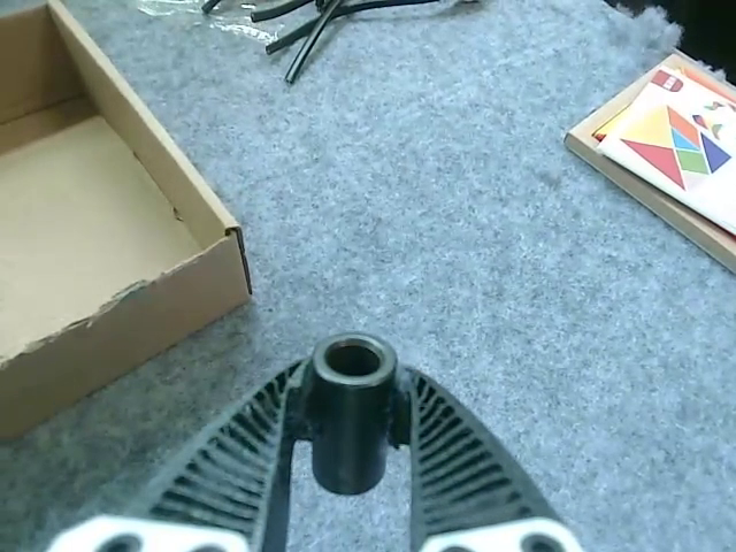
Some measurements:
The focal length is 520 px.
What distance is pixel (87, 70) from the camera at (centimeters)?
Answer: ~23.0 centimeters
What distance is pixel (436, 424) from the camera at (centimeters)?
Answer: ~10.3 centimeters
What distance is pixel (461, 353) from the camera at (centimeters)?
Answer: ~22.0 centimeters
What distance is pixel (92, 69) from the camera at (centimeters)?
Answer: ~22.2 centimeters
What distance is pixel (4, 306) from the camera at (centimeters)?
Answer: ~20.3 centimeters
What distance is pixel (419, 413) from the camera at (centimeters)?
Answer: ~10.6 centimeters
